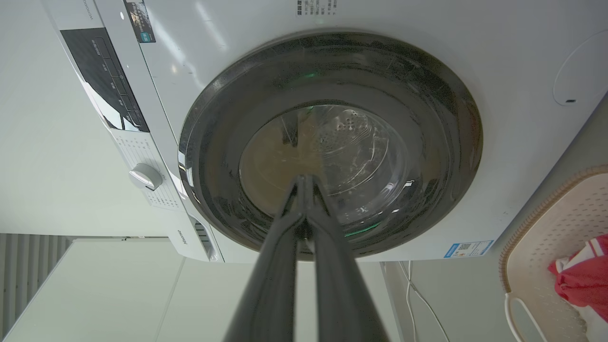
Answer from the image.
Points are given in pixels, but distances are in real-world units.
- the point at 546,35 → the point at 213,61 length: 17.7 inches
- the point at 439,179 → the point at 152,62 length: 19.3 inches
- the point at 301,86 → the point at 270,138 length: 5.0 inches
- the point at 213,61 depth from viewpoint: 12.5 inches
- depth to the point at 546,35: 11.7 inches
- distance camera to the point at 485,31: 11.6 inches
- depth reading for the point at 152,62: 13.4 inches
- the point at 270,138 distance to camera: 15.9 inches
